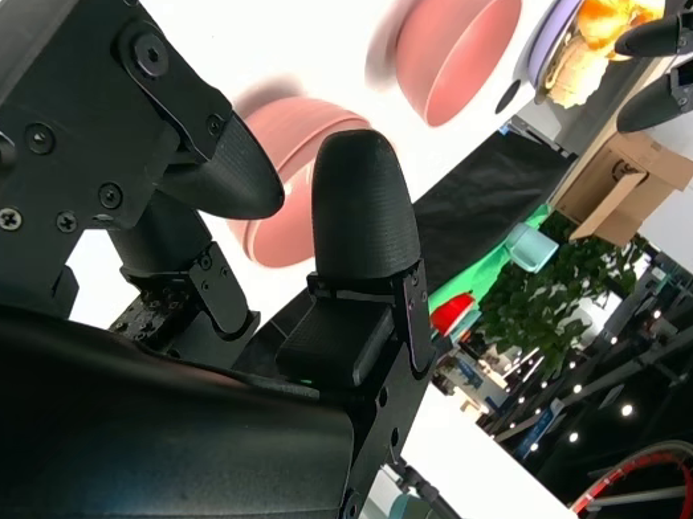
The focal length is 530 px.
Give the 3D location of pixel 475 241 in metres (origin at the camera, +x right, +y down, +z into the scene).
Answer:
(0.248, -0.034, 1.002)

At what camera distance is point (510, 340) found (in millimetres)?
3886

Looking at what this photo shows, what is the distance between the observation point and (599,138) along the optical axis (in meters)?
1.795

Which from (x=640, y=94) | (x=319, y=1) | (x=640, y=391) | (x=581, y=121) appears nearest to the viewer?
(x=640, y=94)

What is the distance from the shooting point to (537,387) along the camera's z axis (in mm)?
4997

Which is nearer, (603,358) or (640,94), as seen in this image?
(640,94)

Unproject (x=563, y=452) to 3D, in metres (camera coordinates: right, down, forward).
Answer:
(2.039, 1.809, 4.726)

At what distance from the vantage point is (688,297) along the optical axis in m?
4.615

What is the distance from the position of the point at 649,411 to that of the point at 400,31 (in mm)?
4853

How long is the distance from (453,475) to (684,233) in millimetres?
1442

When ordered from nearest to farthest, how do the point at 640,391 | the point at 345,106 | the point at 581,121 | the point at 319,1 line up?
the point at 319,1 < the point at 345,106 < the point at 581,121 < the point at 640,391

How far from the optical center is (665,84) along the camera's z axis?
0.257 m

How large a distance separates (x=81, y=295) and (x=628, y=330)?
17.711 ft

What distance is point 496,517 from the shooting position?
6.810 ft

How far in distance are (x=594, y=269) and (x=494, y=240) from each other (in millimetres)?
3244

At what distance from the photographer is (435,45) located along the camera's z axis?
14.57 inches

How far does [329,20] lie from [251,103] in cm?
7.3

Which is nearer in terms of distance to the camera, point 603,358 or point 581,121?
point 581,121

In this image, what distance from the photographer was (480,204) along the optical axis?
41.00 inches

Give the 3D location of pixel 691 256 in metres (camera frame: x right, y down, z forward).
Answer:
(1.522, -0.016, 2.231)

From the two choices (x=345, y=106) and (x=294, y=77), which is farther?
(x=345, y=106)

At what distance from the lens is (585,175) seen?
1986 mm

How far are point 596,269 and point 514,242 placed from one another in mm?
3173
